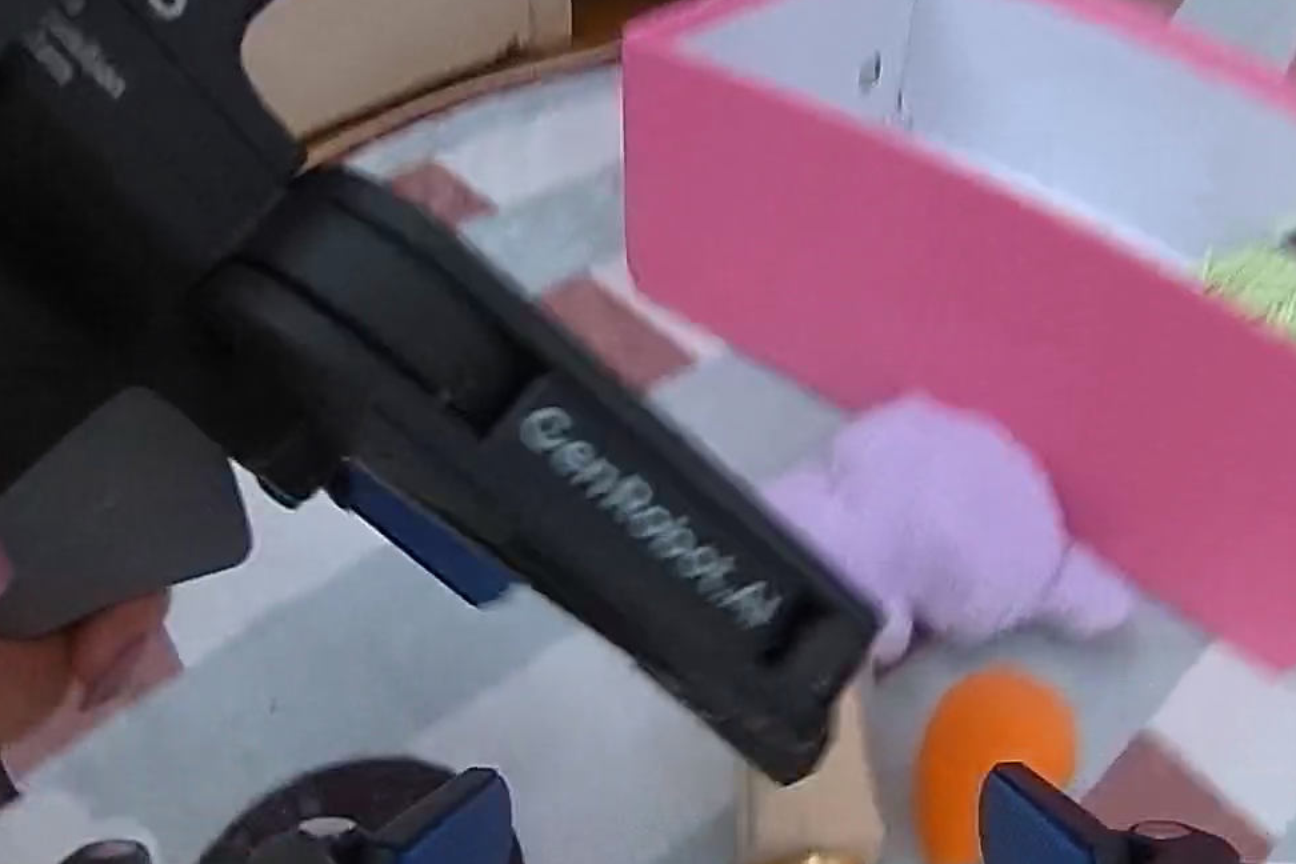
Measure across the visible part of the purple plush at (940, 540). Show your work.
Physical size ≈ 7.9 cm
Endpoints: (853, 421), (1006, 631)
Size in pixels = √((1006 − 853)² + (631 − 421)²) = 260 px
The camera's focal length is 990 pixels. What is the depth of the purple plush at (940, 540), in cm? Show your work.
Depth = focal length × physical size ÷ size in pixels = 990 × 7.9 ÷ 260 = 30.1 cm
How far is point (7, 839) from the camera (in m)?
0.23
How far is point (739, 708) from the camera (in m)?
0.12
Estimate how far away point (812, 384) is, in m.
0.35
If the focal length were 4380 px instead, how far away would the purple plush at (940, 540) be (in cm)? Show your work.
Depth = focal length × physical size ÷ size in pixels = 4380 × 7.9 ÷ 260 = 133.1 cm
